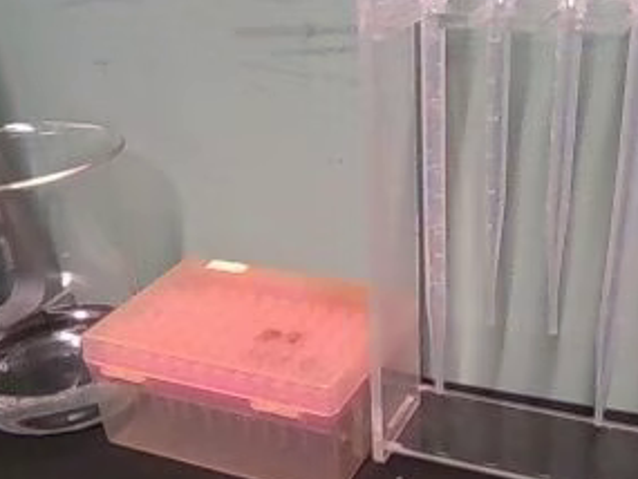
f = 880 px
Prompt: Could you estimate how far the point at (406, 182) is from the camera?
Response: It's 0.36 metres away.

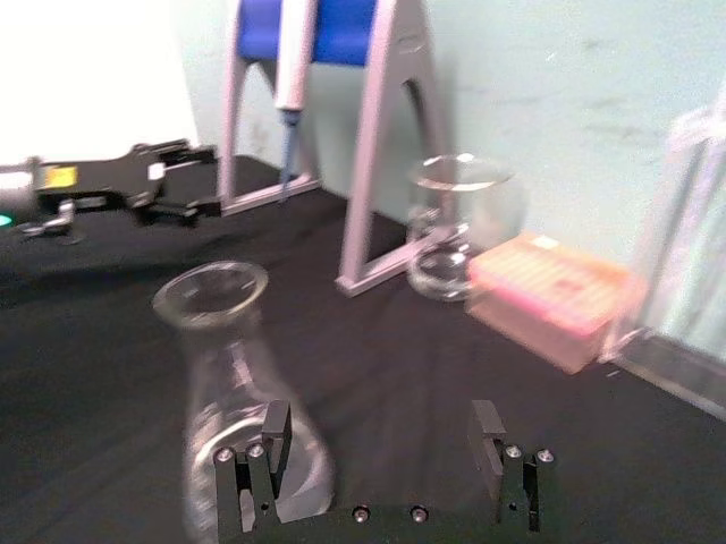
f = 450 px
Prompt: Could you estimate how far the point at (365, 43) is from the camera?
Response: It's 0.39 metres away.

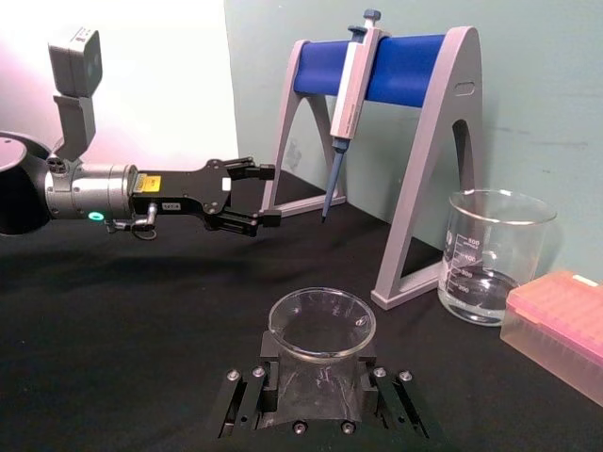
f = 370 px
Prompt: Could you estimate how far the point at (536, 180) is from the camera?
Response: It's 0.39 metres away.

